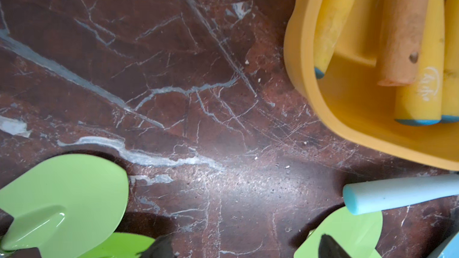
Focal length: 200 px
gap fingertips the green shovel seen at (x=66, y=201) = 6 in
